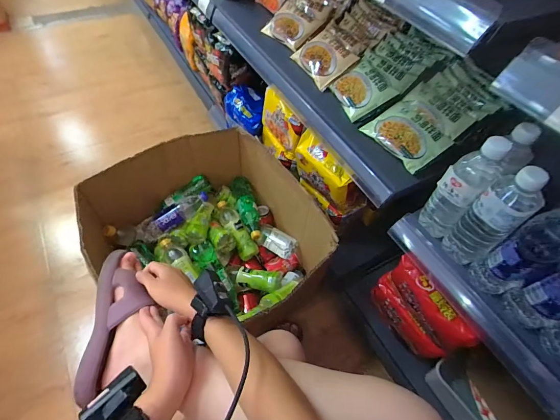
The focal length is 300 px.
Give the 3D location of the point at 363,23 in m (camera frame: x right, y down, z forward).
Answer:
(0.245, -0.547, 0.892)

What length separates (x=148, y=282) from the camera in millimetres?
476

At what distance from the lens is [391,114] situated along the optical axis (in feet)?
2.384

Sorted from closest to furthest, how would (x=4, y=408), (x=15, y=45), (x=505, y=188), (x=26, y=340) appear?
1. (x=505, y=188)
2. (x=4, y=408)
3. (x=26, y=340)
4. (x=15, y=45)

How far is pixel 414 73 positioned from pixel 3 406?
1353 mm

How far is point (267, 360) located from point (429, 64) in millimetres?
792

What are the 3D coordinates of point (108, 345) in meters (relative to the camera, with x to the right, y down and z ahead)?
(-0.253, 0.199, 0.447)

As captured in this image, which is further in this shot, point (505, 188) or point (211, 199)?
point (211, 199)

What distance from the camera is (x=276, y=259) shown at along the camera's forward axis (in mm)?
1006

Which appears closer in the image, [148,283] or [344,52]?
[148,283]

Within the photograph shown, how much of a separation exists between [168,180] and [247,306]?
456mm

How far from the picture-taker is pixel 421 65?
0.769m

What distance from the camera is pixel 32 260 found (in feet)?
3.374

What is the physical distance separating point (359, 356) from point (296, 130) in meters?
0.718

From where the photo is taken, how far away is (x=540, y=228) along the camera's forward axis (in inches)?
16.45

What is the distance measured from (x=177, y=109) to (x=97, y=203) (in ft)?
3.023

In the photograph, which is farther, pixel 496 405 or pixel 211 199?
pixel 211 199

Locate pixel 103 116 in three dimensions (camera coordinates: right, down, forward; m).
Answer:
(-0.888, -0.473, 1.536)

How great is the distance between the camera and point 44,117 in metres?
1.480

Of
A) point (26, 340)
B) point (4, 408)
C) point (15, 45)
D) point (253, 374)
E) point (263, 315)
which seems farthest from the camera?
point (15, 45)

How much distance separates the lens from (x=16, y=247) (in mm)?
1047

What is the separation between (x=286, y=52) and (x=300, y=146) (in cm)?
31.9

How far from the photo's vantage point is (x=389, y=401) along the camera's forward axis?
34.6 cm
